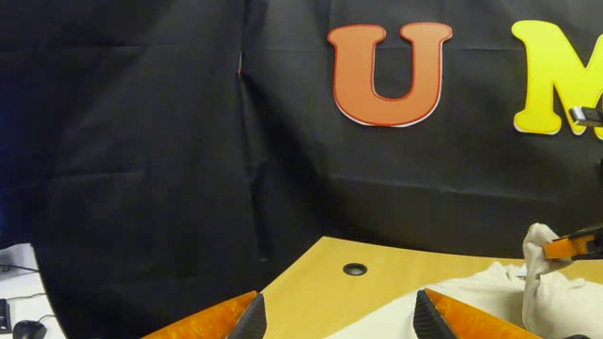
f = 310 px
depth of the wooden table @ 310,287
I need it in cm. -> Approximately 53.4 cm
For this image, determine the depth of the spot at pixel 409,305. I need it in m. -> Approximately 0.429 m
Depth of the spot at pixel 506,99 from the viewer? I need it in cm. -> Approximately 52.1 cm
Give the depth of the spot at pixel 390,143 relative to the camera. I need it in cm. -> Approximately 67.5 cm
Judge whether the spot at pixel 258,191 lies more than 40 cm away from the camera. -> Yes
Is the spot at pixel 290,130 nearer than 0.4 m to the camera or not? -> No
